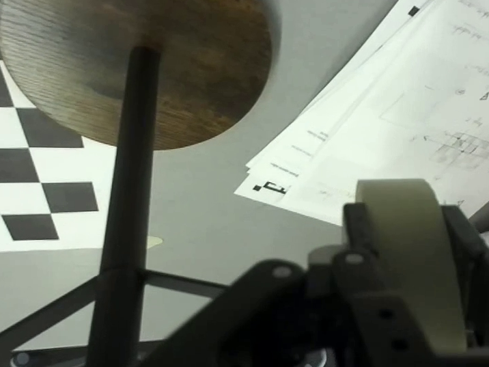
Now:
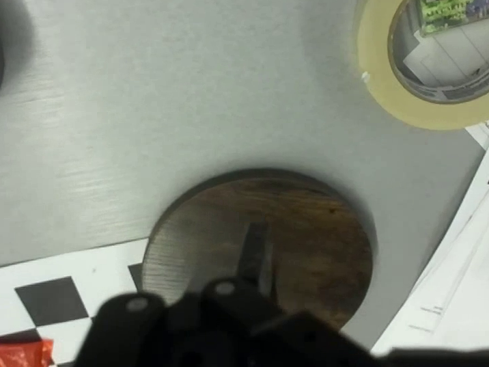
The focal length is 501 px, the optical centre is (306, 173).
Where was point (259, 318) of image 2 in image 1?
on the gripper
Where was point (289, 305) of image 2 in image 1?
[171, 95]
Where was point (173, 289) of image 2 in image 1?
[37, 46]
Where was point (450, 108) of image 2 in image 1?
out of view
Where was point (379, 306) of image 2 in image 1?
[267, 119]
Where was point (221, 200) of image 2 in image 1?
out of view
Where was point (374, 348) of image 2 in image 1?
[253, 161]
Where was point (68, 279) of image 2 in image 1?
out of view
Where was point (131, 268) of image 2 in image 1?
out of view
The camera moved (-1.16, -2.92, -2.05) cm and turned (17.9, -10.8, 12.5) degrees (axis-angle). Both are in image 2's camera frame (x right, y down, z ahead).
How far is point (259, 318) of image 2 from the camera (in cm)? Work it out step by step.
Same point in image 1: it moves with the camera, so can't triangulate
Depth by eye ≈ 10.2 cm
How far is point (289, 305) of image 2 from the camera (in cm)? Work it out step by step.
Same point in image 1: (171, 95)
Lens distortion: small
Corrected for the turn = (171, 95) rotated by (-17.9, 10.8, -12.5) degrees = (272, 272)
Disparity in y = 272 - 305 = -33 px
Pixels from centre = 272 - 173 = 99 px
Depth = (focal length * move down - pixels from centre * move ahead) / disparity = (501 * (-2.92) - 99 * (-2.05)) / (-33) = (-1462.92 - (-202.95)) / (-33) = -1259.97 / (-33) = 38.2 cm
